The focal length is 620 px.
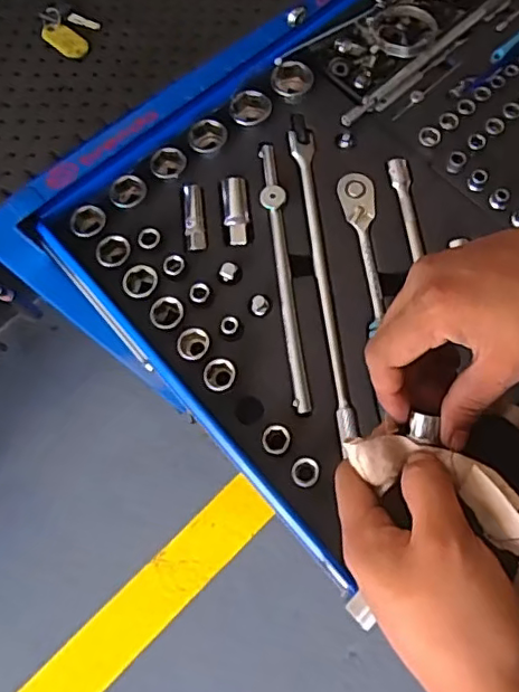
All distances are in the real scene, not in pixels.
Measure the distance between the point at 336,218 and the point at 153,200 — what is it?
162 millimetres

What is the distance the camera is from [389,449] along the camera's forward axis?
0.343 meters

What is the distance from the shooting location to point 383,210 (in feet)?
1.747

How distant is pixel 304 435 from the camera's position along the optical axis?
485mm

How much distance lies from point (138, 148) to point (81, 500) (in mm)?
1011

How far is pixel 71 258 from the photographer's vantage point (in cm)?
52.7

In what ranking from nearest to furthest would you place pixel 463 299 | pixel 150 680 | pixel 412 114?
pixel 463 299
pixel 412 114
pixel 150 680

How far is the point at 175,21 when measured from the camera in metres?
0.511

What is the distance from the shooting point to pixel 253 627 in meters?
1.294

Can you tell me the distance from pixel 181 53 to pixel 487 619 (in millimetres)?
453

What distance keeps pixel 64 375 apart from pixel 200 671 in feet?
2.133

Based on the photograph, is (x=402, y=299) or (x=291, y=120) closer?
(x=402, y=299)

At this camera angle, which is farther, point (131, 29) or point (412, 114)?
point (412, 114)

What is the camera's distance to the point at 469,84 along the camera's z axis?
56.2 cm

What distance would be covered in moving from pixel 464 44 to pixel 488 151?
0.458ft

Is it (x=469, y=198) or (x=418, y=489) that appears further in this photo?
(x=469, y=198)

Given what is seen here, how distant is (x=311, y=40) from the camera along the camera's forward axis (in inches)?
22.74

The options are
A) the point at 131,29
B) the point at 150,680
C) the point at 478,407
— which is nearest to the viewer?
the point at 478,407

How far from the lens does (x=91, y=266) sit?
525 millimetres

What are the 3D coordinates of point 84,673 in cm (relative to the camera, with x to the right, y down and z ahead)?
(-30.4, 57.2, 130.3)

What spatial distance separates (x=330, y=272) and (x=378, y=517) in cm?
24.6

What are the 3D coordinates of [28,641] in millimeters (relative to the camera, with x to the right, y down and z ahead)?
(-412, 520, 1323)

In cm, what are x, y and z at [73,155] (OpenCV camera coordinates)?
(-14.5, -15.3, 49.2)
